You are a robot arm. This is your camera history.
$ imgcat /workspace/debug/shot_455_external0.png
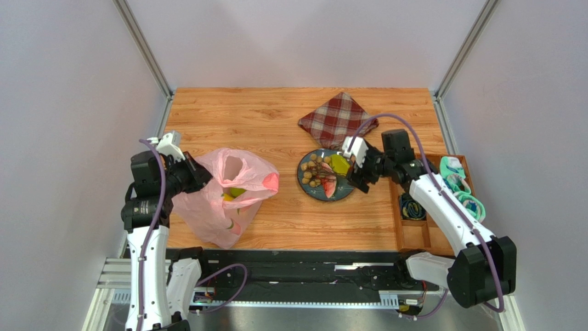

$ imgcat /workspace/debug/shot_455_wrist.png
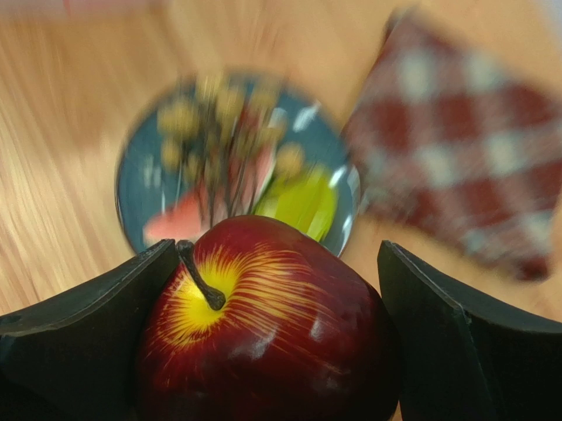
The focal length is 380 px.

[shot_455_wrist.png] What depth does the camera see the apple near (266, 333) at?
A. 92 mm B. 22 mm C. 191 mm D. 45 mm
A.
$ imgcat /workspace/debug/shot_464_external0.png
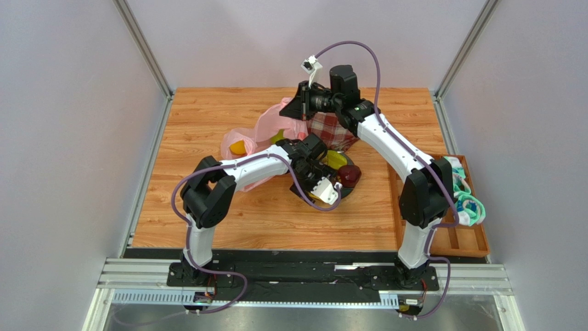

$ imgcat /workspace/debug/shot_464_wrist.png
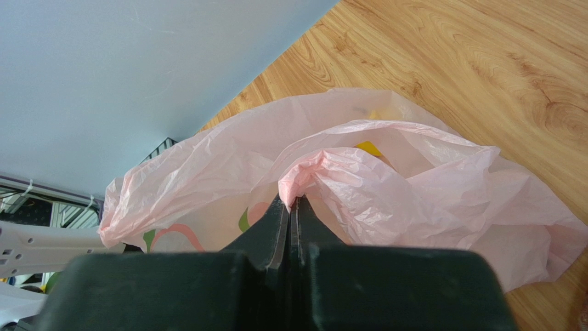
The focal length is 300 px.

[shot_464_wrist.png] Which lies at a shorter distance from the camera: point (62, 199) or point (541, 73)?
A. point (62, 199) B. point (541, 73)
B.
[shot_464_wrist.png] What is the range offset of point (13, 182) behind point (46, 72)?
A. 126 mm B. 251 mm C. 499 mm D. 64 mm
A.
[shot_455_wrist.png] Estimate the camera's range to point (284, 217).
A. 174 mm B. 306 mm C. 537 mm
B.
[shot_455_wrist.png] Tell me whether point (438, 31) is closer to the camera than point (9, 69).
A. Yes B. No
B.
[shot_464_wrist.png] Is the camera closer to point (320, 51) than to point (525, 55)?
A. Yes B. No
B.
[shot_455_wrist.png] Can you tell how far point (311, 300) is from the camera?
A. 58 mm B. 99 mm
B.
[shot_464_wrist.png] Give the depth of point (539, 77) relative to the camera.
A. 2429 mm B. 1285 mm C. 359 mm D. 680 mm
C.
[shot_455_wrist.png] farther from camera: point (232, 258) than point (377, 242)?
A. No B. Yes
A.
